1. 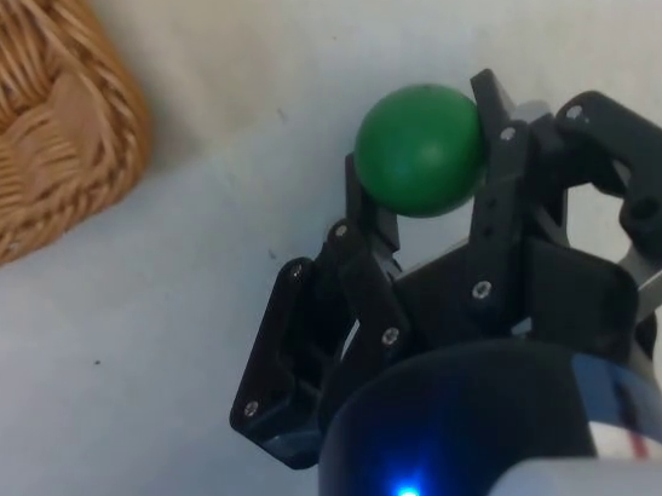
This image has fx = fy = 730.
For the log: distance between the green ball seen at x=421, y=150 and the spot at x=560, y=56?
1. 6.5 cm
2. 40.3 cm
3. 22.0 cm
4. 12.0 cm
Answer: 4. 12.0 cm
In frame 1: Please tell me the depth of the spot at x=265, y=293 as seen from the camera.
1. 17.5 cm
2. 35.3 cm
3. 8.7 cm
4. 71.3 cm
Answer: 2. 35.3 cm
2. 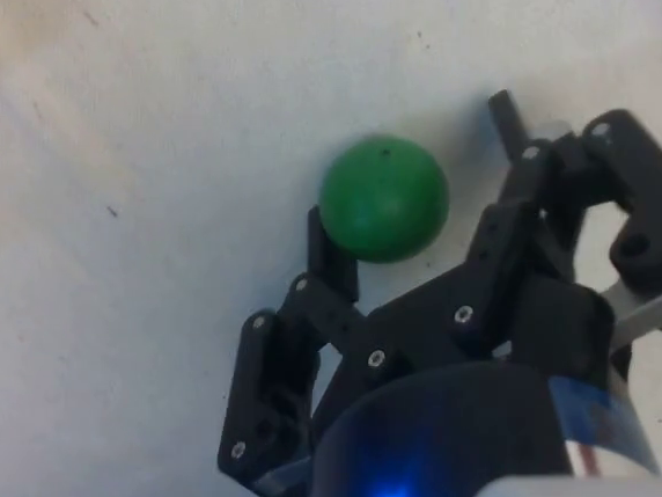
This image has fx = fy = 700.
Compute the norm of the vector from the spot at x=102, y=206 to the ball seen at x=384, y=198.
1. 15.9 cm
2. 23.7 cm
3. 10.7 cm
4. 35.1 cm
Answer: 3. 10.7 cm
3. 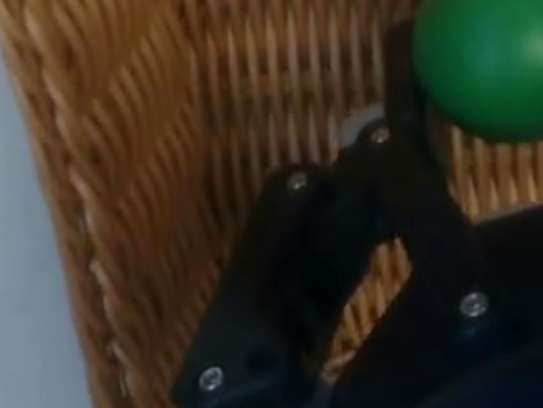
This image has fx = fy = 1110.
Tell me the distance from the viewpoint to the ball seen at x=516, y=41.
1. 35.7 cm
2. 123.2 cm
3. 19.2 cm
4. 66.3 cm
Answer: 3. 19.2 cm
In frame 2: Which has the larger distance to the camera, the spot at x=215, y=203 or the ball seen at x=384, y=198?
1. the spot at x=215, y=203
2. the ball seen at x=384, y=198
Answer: 1. the spot at x=215, y=203
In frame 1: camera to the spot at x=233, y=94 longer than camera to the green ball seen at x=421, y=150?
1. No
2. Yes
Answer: 2. Yes
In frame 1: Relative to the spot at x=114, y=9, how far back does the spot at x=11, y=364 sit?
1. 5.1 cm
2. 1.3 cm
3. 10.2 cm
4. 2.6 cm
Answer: 3. 10.2 cm
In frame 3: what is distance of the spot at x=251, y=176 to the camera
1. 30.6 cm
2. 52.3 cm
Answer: 1. 30.6 cm
